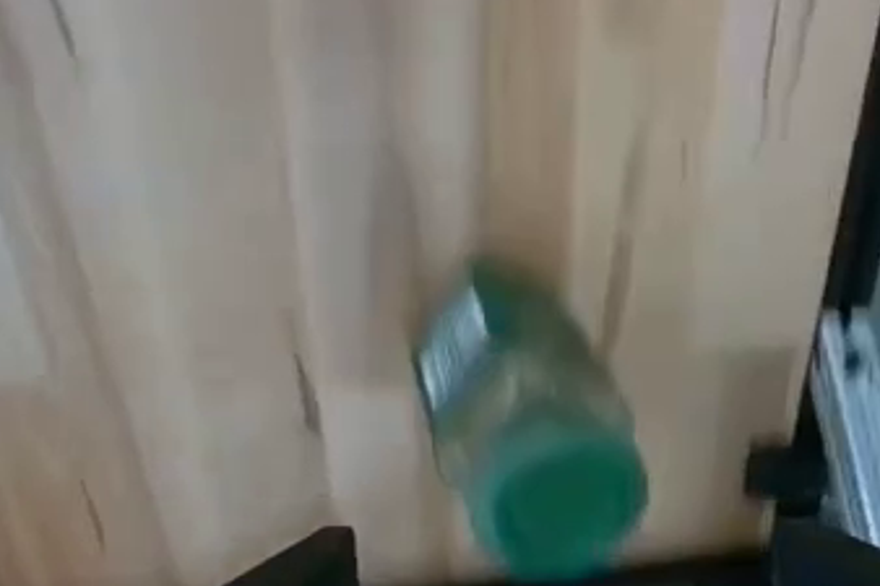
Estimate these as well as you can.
Input: What advance is still needed to bring the fingertips level with the green-capped jar at pixel (529, 415)? Use centimetres.
Output: 9.6 centimetres
